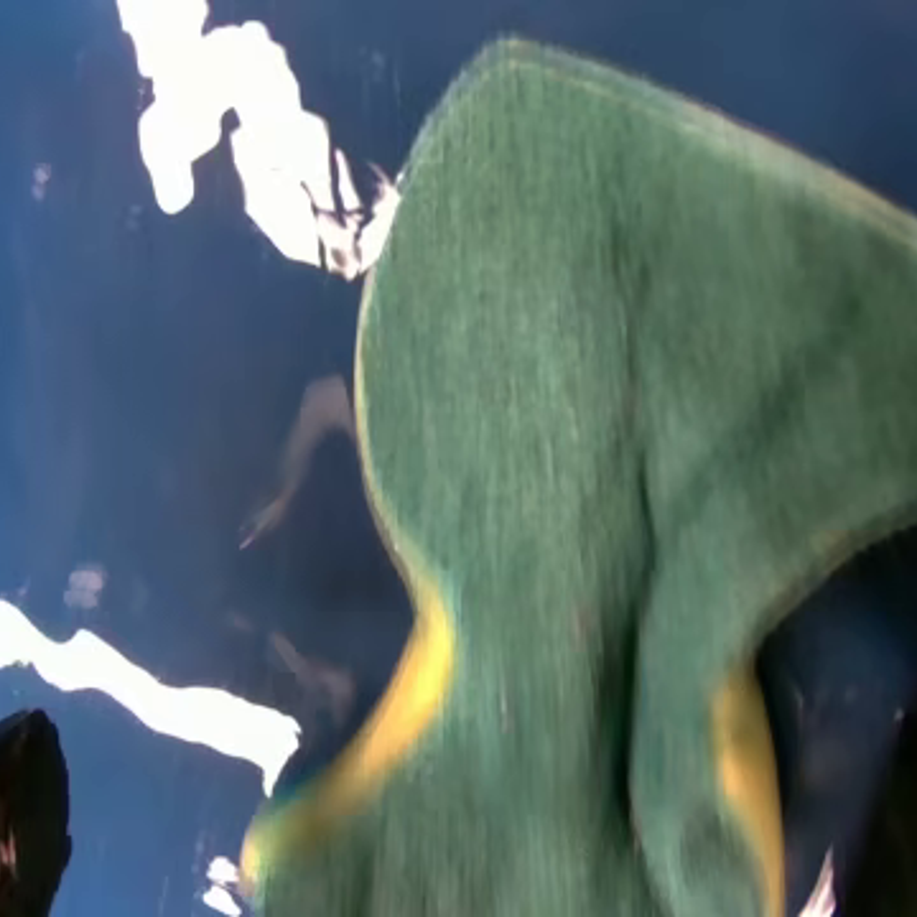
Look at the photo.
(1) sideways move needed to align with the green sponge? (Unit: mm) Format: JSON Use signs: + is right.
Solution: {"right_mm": 27}
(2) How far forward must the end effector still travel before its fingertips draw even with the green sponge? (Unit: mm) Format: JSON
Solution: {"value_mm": 22}
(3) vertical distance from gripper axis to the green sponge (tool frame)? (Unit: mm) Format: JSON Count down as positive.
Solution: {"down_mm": -39}
